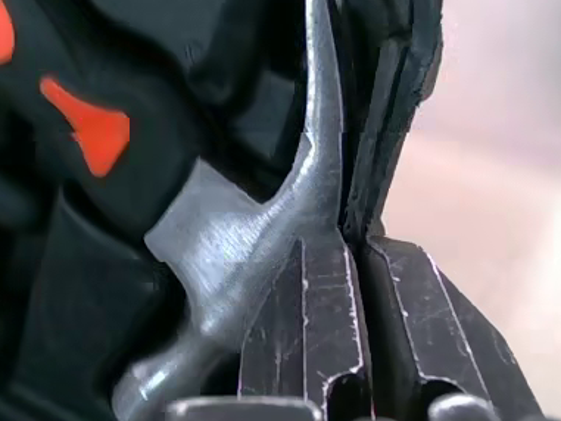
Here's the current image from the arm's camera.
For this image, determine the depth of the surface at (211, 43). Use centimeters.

Roughly 8.5 cm.

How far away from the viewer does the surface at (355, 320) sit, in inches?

2.5 in from the camera.

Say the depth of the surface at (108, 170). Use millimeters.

The camera is 92 mm from the surface at (108, 170).

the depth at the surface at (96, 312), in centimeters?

Its depth is about 9.7 cm.

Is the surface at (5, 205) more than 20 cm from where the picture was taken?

nope

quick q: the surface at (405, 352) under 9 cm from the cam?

yep

